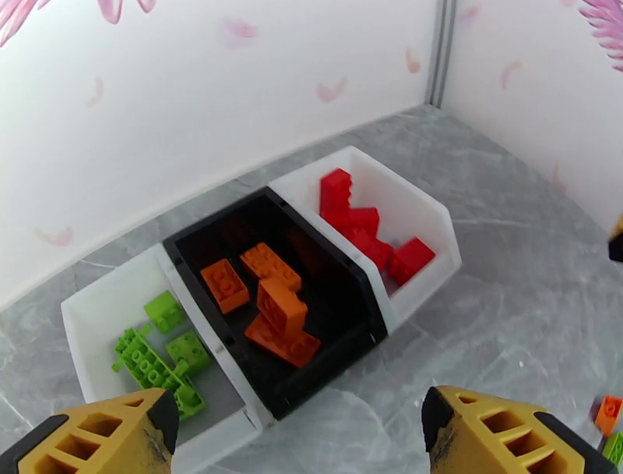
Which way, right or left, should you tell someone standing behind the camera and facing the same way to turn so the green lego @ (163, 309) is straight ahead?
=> left
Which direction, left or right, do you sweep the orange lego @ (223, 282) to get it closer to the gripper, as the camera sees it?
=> right
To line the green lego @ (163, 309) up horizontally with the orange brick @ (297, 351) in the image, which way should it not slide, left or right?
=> left
